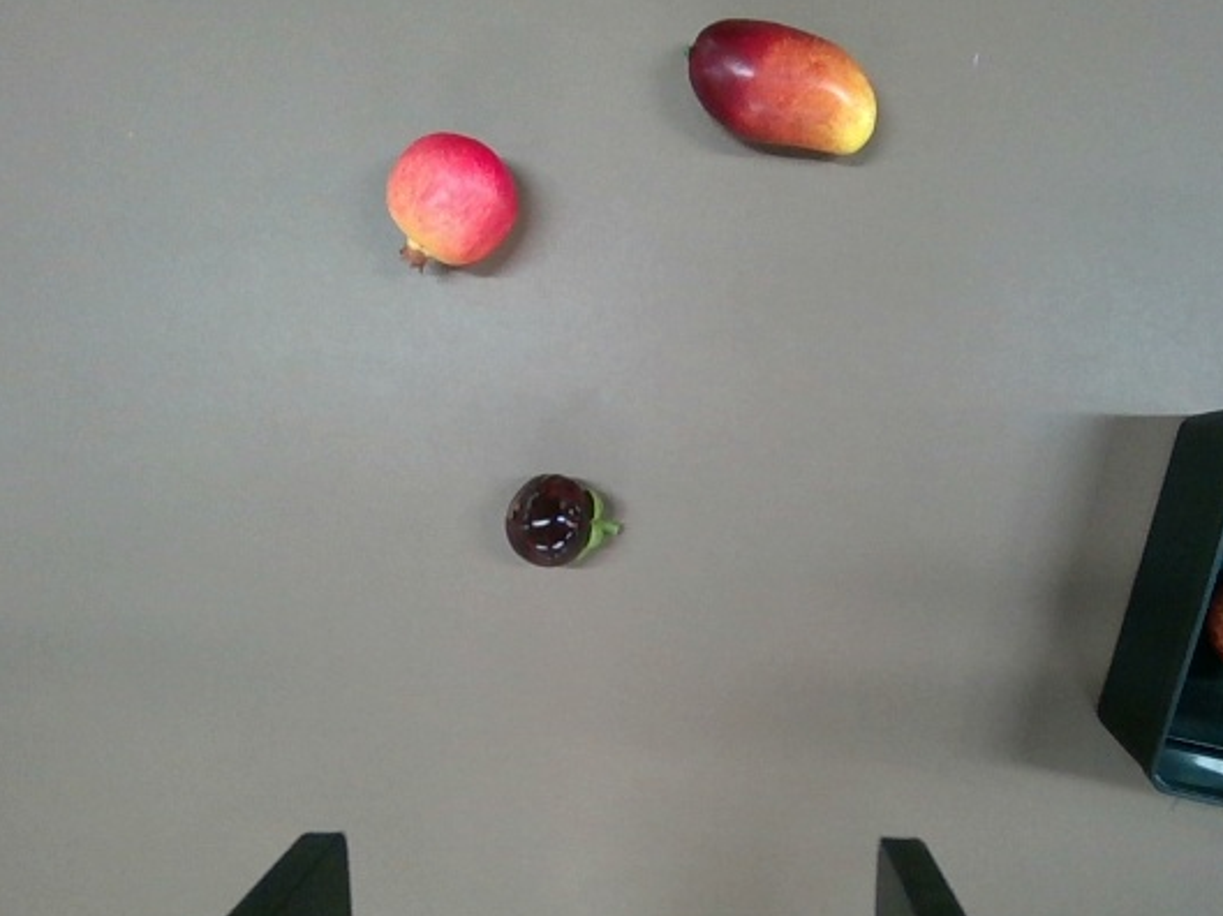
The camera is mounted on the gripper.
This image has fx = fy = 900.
1. If the mango stays put, which way does the dark fruit @ (551,519) go to reach it, right or left?
Right.
2. In image coordinates, is the box @ (1182,584) located right or left of the dark fruit @ (551,519)?
Right.
3. Is the red fruit @ (451,200) wider than what fits between fingers that open to 4.5 centimetres? Yes or no?
Yes.
4. Measured against the red fruit @ (451,200), does the box @ (1182,584) sit left or right in the frame?
Right.
